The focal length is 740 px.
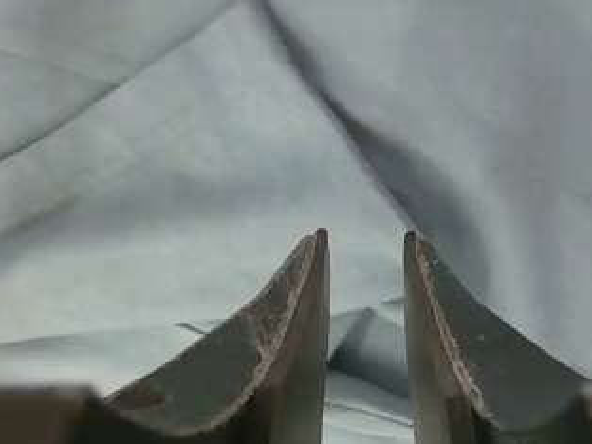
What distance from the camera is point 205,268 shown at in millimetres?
237

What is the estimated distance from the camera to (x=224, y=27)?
220mm

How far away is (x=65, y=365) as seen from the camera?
29.8 cm

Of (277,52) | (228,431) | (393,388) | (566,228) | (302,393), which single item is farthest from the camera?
(393,388)

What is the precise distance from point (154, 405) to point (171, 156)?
177 millimetres

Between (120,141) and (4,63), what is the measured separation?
5.5 centimetres

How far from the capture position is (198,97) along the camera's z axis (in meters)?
0.23

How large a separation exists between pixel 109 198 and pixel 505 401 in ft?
0.66

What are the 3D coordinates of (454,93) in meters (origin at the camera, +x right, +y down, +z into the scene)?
(0.042, -0.034, 0.193)

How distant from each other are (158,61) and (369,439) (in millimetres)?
142

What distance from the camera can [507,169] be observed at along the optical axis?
0.638 ft

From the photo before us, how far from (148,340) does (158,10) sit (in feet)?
0.38

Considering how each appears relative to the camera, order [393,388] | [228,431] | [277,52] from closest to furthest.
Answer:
[228,431] < [277,52] < [393,388]

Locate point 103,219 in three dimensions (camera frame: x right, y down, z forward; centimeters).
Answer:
(-6.3, -0.2, 25.5)

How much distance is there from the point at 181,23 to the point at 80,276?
92mm

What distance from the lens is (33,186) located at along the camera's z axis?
0.28 m

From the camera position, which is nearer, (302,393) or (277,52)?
(302,393)

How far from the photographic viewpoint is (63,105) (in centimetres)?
26.2

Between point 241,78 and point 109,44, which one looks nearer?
point 241,78

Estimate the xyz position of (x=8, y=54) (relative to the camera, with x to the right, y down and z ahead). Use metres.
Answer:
(-0.100, -0.059, 0.266)

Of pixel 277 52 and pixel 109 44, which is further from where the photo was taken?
pixel 109 44

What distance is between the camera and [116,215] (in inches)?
9.91

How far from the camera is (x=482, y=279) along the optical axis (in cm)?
21.0
